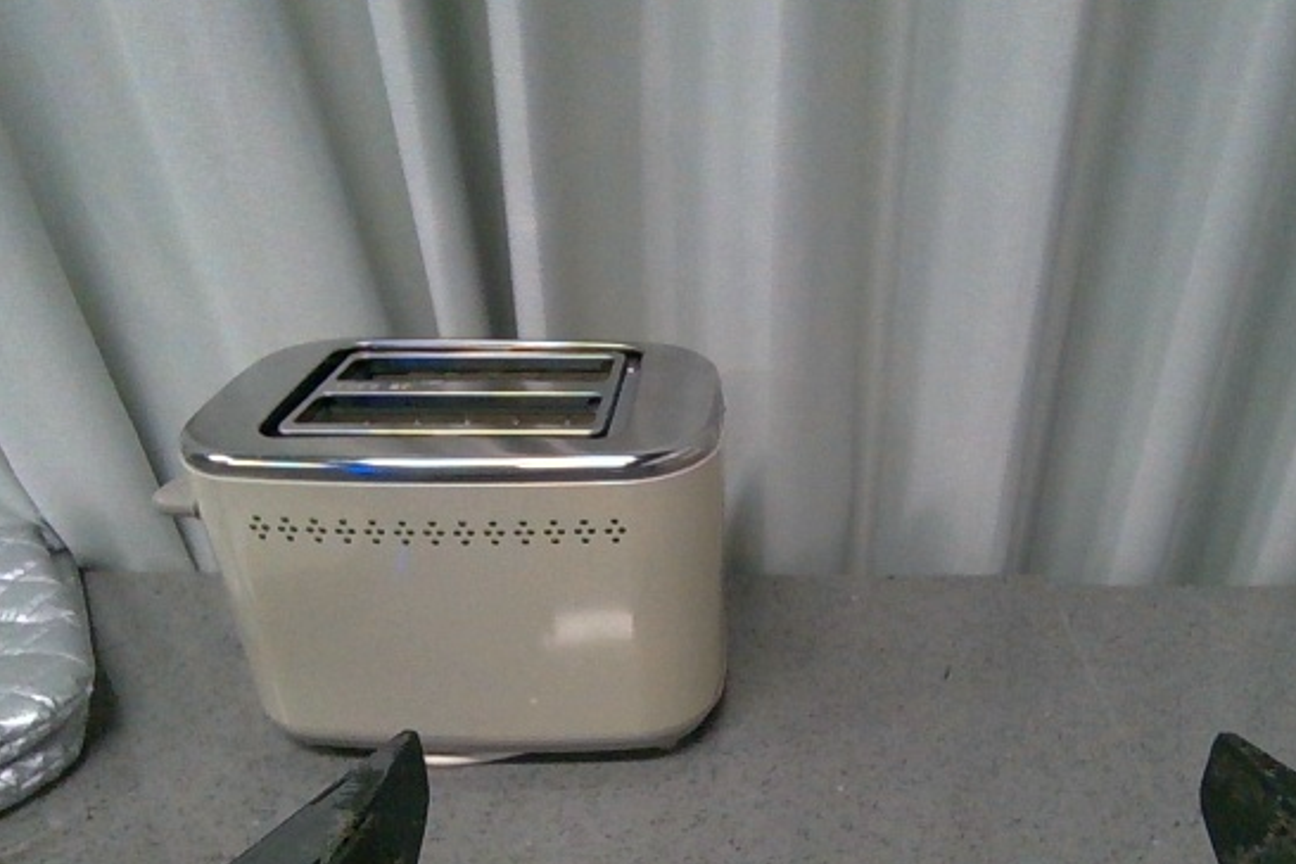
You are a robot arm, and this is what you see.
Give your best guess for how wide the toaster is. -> About 0.238 m across.
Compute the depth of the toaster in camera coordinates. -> I'd say 0.423 m.
